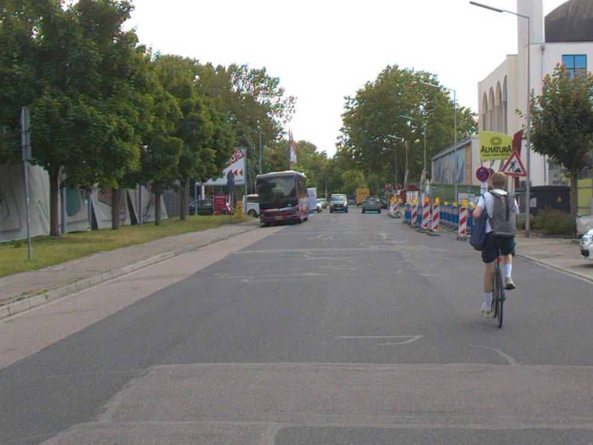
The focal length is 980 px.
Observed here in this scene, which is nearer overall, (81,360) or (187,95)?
(81,360)

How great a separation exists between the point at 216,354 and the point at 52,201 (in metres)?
27.6

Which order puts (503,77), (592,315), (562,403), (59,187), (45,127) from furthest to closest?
(503,77)
(59,187)
(45,127)
(592,315)
(562,403)

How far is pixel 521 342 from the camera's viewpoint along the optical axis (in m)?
10.6

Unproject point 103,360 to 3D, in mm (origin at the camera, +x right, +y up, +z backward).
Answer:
(-2010, -1363, -10387)

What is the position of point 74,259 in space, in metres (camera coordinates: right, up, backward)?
(-6.28, -0.97, -28.17)

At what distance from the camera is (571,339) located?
36.1ft

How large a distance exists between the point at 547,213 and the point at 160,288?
26506mm

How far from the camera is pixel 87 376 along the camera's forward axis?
930cm

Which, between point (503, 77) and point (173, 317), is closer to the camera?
point (173, 317)

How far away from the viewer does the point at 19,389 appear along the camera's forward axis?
8.92 m

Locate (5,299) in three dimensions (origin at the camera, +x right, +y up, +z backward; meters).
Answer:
(-5.20, -1.31, -17.89)

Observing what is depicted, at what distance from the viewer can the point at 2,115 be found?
33.8m

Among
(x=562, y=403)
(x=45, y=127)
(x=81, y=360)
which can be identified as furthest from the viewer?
(x=45, y=127)

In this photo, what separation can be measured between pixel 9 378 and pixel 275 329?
11.1ft

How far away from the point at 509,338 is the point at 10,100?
26.4 metres

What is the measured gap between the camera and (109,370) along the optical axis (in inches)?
376

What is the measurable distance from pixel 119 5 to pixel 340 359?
28.5 metres

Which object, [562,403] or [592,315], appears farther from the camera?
[592,315]

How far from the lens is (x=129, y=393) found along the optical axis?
27.3 feet

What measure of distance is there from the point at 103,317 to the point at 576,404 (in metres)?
8.84

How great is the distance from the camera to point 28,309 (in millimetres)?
17152

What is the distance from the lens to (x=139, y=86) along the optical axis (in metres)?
36.5
